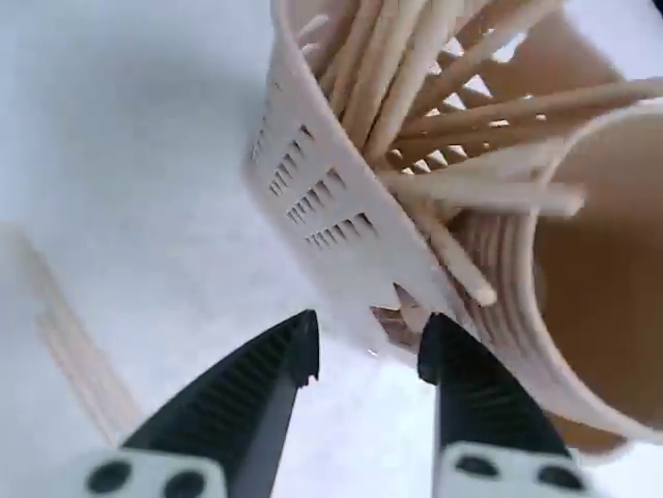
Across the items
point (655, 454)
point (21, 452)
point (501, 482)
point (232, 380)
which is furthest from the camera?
point (655, 454)

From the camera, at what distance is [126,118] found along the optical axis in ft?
0.91

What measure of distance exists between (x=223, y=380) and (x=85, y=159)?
218 mm

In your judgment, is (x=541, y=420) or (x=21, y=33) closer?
(x=541, y=420)

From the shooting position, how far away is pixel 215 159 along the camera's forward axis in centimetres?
28.8

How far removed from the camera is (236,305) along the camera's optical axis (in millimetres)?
285

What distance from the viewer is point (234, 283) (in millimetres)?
286

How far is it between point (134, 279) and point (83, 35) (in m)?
0.14

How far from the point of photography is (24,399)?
0.839 feet

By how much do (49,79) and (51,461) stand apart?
0.21m

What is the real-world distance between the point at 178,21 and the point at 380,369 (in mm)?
251

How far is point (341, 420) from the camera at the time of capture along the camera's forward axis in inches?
11.69

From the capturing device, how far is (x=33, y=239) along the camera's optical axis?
0.860 ft

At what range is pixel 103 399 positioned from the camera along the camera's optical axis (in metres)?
0.27

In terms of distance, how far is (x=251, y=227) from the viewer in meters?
0.29

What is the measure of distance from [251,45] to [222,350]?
190 millimetres

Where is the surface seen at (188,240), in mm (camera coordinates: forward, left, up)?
(281, 82, 1)

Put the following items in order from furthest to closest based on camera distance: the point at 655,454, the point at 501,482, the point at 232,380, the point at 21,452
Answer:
the point at 655,454
the point at 21,452
the point at 232,380
the point at 501,482

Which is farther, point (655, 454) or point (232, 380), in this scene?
point (655, 454)

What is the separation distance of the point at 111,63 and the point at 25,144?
0.219 feet

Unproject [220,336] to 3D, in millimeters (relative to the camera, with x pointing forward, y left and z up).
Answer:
(282, 63, -57)

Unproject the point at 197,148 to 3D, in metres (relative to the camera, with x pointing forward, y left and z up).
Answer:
(0.286, 0.078, 0.056)

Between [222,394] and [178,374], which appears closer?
[222,394]
